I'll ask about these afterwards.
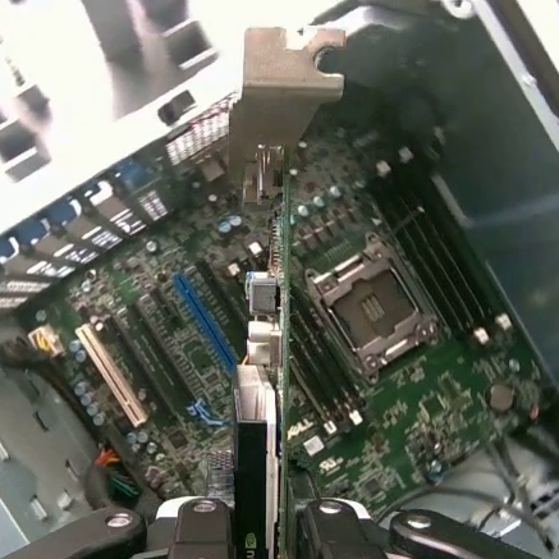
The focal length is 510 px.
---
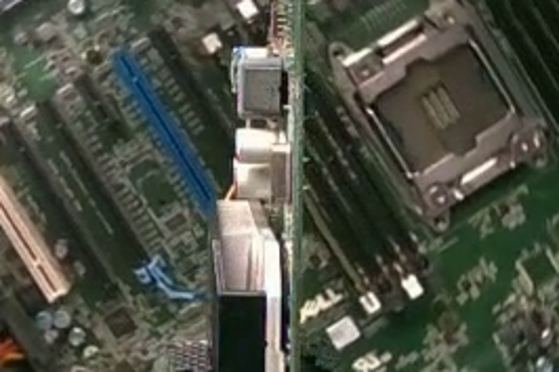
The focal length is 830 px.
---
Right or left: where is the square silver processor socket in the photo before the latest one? right
